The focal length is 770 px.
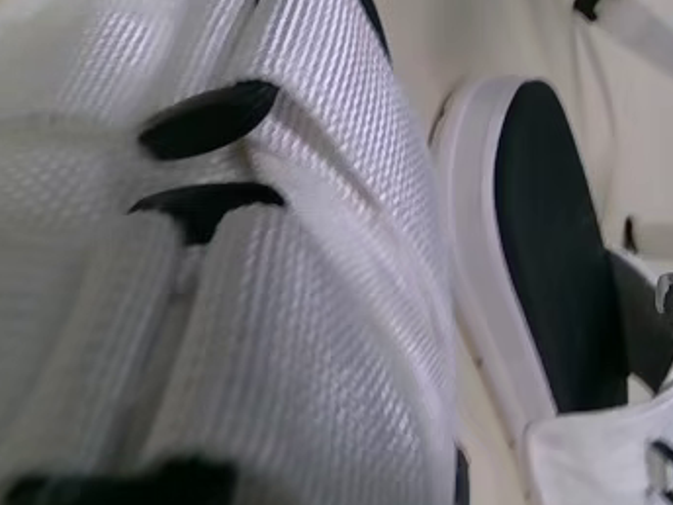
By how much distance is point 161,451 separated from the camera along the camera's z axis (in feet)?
0.219

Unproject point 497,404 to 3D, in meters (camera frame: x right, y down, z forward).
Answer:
(0.052, 0.049, 0.245)

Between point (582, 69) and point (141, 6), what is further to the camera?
point (582, 69)

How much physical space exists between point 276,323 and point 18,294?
0.027m

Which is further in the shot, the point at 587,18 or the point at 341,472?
the point at 587,18

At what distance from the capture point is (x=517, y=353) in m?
0.236

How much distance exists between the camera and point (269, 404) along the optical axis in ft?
0.244

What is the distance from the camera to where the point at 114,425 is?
0.067 metres

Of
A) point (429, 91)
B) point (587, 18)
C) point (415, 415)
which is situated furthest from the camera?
point (587, 18)

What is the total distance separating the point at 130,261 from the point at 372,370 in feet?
0.098

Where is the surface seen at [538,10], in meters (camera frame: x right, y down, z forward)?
(0.080, -0.095, 0.302)

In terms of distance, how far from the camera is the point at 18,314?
0.076 meters

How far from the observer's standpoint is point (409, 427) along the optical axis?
9.0cm

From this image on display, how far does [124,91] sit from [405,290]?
43 millimetres

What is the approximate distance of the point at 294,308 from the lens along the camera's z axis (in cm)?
8.2

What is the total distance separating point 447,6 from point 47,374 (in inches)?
7.68

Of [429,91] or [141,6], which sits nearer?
[141,6]

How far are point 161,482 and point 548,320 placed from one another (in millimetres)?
199

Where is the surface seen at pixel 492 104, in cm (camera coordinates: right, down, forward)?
(4.6, -4.3, 22.6)

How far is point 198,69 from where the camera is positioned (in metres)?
0.095

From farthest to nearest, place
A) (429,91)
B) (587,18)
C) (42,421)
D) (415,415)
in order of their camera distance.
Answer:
1. (587,18)
2. (429,91)
3. (415,415)
4. (42,421)

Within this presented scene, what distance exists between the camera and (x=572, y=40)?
1.110ft

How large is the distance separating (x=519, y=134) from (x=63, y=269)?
173 millimetres
